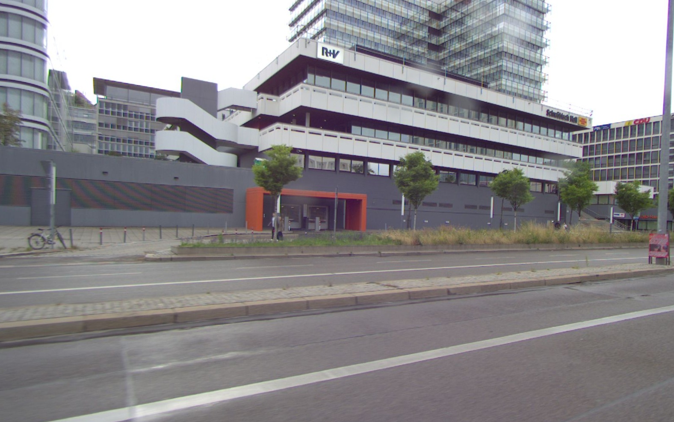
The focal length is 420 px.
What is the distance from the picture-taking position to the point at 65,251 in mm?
18759

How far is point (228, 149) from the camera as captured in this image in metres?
51.7

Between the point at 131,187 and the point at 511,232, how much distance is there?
1193 inches

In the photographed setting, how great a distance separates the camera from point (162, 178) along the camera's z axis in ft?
122

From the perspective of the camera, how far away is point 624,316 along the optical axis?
6789 millimetres

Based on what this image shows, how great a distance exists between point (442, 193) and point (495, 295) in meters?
45.6

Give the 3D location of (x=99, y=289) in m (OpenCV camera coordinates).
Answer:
(-5.06, 1.62, 9.27)

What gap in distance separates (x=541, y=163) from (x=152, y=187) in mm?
51635

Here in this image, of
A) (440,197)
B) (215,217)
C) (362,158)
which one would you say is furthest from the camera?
(440,197)

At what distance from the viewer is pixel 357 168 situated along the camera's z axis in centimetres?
5209

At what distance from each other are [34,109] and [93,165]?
1774 cm

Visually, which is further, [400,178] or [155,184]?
[155,184]

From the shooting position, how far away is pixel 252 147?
46.9 m

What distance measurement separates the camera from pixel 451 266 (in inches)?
575

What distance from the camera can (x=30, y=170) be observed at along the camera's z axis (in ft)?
108

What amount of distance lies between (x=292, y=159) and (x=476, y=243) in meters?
12.9

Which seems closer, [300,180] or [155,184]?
[155,184]

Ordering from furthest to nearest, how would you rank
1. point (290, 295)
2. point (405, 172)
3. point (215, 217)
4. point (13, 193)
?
1. point (215, 217)
2. point (13, 193)
3. point (405, 172)
4. point (290, 295)

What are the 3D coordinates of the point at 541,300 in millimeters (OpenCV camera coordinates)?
(4054, 1698, 8061)

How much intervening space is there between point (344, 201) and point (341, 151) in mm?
5044

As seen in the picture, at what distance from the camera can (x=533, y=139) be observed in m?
57.9

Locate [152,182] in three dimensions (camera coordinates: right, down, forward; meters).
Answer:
(-15.64, -2.29, 36.95)
